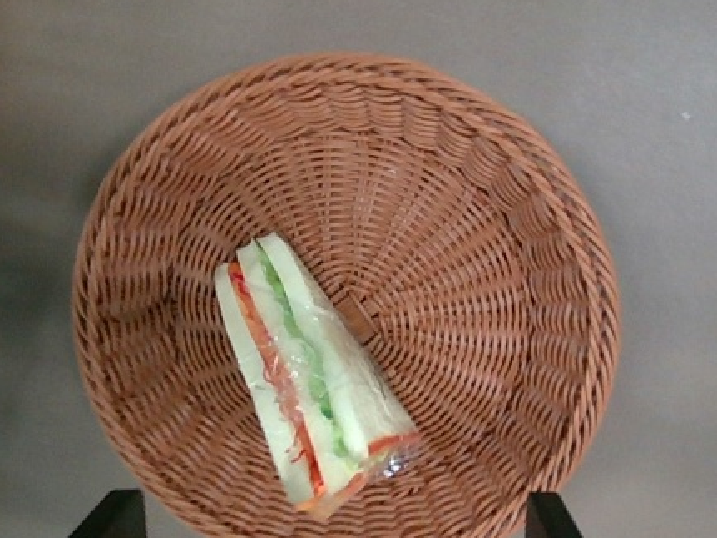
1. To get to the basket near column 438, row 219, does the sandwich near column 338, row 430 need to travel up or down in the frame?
up
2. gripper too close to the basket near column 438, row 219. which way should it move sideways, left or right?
left
